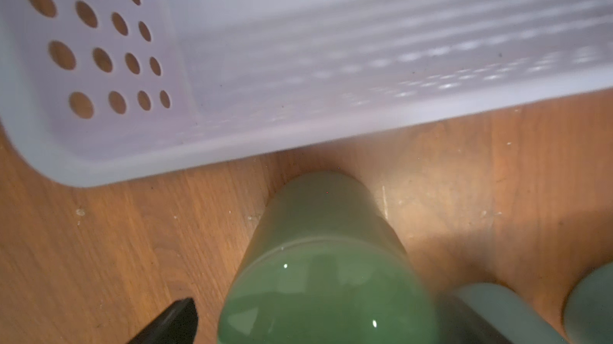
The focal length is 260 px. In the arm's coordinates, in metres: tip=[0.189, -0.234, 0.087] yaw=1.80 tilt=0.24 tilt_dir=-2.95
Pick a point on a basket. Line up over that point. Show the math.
Basket: at (165, 46)
Going straight down, the gripper lands at: (318, 304)
Error right in the picture ~ -0.082 m
Error up in the picture ~ 0.094 m
Picture right, in the arm's axes = (cos(yaw), sin(yaw)) = (cos(1.80), sin(1.80)) = (-0.227, 0.974)
Picture up, in the arm's axes = (-sin(yaw), cos(yaw)) = (-0.974, -0.227)
Move = error right * picture right + error up * picture up = -0.082 * (-0.227, 0.974) + 0.094 * (-0.974, -0.227) = (-0.073, -0.101) m
Target = tip + move = (0.189, -0.234) + (-0.073, -0.101) = (0.116, -0.335) m
Distance to move = sqrt((-0.073)**2 + (-0.101)**2) = 0.125 m
Lined up already (within 0.02 m)? 0.125 >= 0.02, so no
